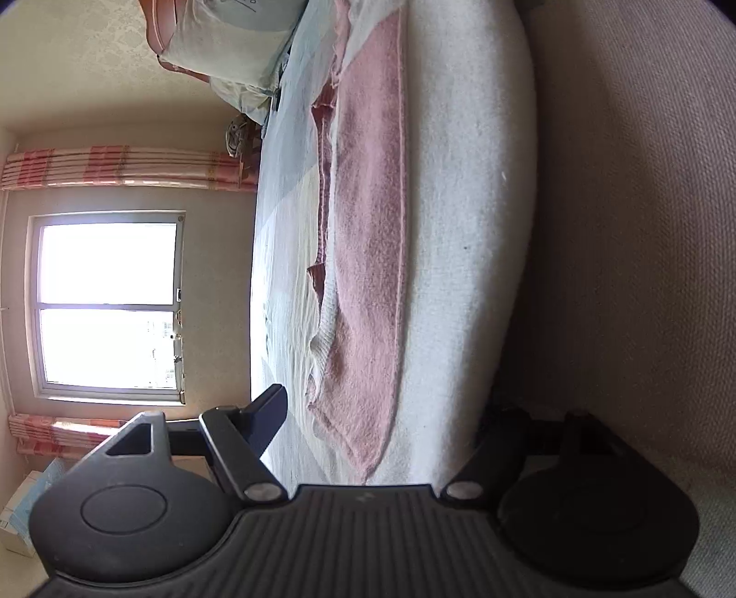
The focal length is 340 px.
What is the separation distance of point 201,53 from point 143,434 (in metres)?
1.065

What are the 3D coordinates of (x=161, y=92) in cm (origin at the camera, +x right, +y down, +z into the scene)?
(-122.5, -131.5, 147.4)

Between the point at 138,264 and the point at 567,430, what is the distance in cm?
265.1

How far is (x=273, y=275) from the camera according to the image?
2.098ft

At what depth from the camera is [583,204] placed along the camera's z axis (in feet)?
0.305

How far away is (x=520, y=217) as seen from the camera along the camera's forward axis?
0.101m

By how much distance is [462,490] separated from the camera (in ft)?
0.203

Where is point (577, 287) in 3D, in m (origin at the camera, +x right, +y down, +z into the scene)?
(0.071, -0.008, 0.098)

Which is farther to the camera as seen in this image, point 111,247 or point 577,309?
point 111,247

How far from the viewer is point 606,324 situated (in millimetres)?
87

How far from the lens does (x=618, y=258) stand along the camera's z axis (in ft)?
0.271

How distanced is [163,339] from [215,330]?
1.487 feet

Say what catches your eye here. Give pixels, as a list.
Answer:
- darker red ribbed hem (324, 183)
- pale checked bedsheet (285, 257)
- bright window (110, 303)

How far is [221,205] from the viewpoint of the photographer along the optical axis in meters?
2.157

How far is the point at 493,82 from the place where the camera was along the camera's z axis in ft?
0.326

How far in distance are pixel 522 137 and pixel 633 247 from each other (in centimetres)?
5.1

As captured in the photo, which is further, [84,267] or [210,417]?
[84,267]

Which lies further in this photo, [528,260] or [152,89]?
[152,89]
